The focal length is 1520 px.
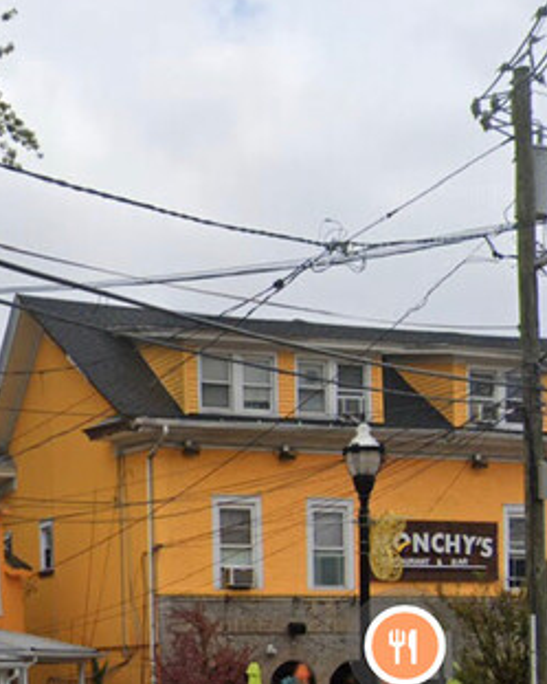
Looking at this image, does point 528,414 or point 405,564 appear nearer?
point 528,414

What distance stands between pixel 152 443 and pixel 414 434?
610 cm

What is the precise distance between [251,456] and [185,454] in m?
1.48

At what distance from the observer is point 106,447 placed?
32.8 metres

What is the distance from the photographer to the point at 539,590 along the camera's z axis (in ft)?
71.6

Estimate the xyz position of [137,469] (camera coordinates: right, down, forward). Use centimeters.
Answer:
(-287, 268, 3197)

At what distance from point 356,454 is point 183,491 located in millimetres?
14198

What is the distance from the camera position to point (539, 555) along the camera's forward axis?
21930 mm

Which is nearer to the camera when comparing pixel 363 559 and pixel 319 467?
pixel 363 559

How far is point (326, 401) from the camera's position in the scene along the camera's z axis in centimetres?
3361

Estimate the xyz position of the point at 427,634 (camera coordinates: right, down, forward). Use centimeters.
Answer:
(296, 560, 2886)

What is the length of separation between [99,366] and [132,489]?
2834 mm

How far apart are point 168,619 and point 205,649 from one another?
5.79ft

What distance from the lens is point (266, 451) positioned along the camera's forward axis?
107 ft

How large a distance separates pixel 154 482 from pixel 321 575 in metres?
4.25

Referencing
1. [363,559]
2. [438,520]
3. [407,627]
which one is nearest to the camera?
[363,559]

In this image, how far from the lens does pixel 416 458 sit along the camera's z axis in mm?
33898

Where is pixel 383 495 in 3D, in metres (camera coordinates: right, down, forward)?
(2.43, 3.40, 33.55)

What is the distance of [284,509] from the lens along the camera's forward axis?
32.5 metres

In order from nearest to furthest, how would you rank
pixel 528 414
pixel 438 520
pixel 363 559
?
pixel 363 559, pixel 528 414, pixel 438 520

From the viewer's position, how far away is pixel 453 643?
32.9 meters

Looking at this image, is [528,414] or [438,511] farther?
[438,511]

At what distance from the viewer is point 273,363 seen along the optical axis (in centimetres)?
3283
